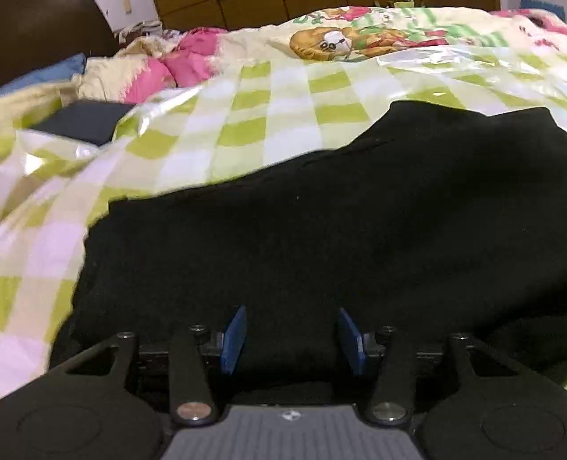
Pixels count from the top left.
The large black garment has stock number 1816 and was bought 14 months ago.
Input: Tell me how far into the scene the surface at x=305, y=192 sits, measured from the camera. No need to be exact. Spell it out.
Output: Eighteen centimetres.
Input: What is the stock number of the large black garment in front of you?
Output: The large black garment's stock number is 1816.
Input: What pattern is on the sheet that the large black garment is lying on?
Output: Green and white checks
Input: The surface at x=150, y=121 vs the surface at x=525, y=335, which is nearer the lens?
Output: The surface at x=525, y=335.
Input: Which is the more faraway one, the surface at x=28, y=132 or the black pants seen at x=355, y=216?
Output: The surface at x=28, y=132.
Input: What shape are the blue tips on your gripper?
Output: Narrow, slanted strips
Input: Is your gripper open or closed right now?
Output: Open
